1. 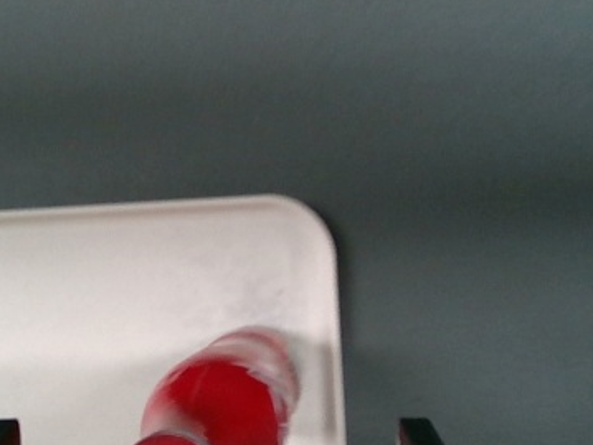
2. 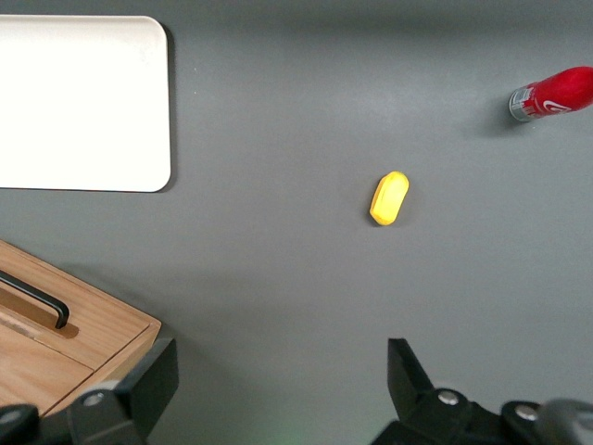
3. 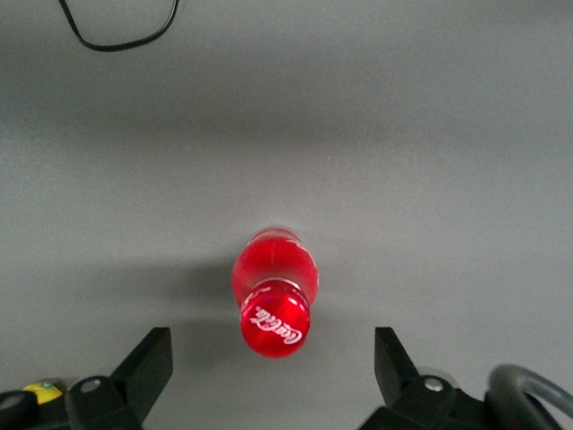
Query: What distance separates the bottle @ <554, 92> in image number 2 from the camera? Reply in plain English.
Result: 0.444m from the camera.
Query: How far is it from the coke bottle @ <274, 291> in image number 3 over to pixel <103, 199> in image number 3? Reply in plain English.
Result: Roughly 0.226m in a straight line.
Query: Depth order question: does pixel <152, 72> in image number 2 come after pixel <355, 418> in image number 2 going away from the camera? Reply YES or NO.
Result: NO
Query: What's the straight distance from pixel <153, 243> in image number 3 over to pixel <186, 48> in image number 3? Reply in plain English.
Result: approx 0.173m
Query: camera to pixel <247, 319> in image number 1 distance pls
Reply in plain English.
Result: It's about 0.341m away.
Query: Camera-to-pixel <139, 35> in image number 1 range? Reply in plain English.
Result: It's 0.356m away.
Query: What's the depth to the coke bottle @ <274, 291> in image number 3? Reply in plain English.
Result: The camera is 0.143m from the coke bottle @ <274, 291> in image number 3.
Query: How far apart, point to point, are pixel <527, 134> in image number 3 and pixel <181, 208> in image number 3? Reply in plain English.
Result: Approximately 0.328m.
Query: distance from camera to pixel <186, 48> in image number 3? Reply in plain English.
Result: About 0.301m.
